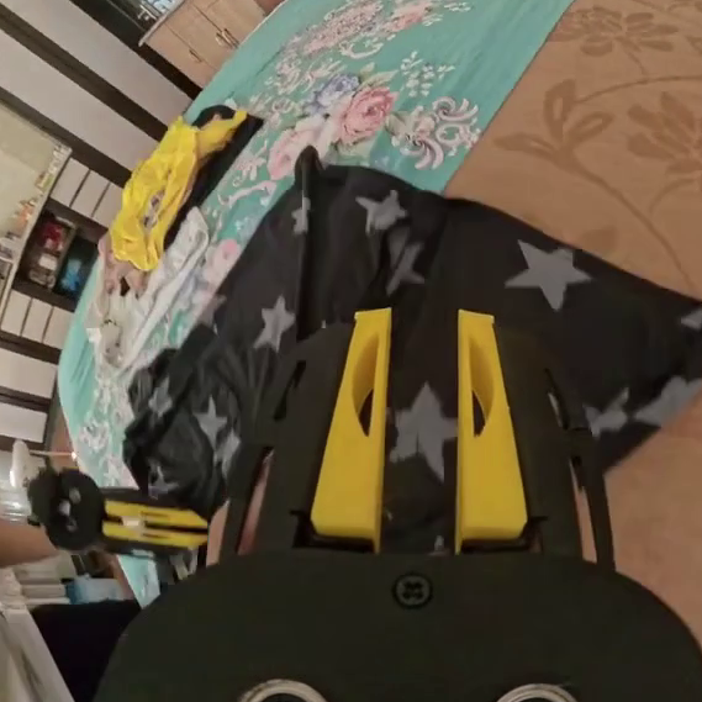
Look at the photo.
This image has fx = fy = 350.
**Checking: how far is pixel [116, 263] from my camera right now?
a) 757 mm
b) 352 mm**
a

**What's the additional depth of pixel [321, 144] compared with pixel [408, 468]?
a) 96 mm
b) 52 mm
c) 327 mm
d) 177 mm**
d

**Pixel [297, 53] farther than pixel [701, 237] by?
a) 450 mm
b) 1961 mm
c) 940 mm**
a

